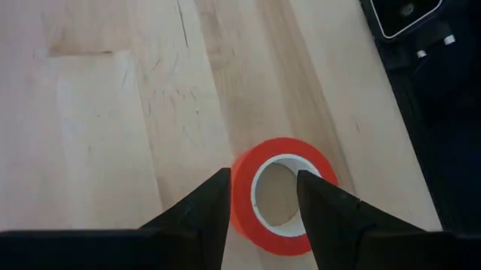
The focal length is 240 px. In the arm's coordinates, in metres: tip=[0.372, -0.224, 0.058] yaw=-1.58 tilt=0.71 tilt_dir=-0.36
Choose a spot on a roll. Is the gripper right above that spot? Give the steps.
Roll: pixel (282, 196)
Where the gripper would land: (253, 184)
Gap right in the picture ≈ 0.026 m
Gap up in the picture ≈ -0.004 m
Picture right, in the arm's axes = (cos(yaw), sin(yaw)) = (cos(-1.58), sin(-1.58)) = (-0.009, -1.000)
Picture up, in the arm's axes = (-sin(yaw), cos(yaw)) = (1.000, -0.009)
Move = gap right × picture right + gap up × picture up = 0.026 × (-0.009, -1.000) + (-0.004) × (1.000, -0.009) = (-0.004, -0.026) m
Target = tip + move = (0.372, -0.224) + (-0.004, -0.026) = (0.368, -0.250) m
Length of the move = √((-0.004)² + (-0.026)²) = 0.026 m
Lined up (within 0.02 m)? 0.026 ≥ 0.02, so no
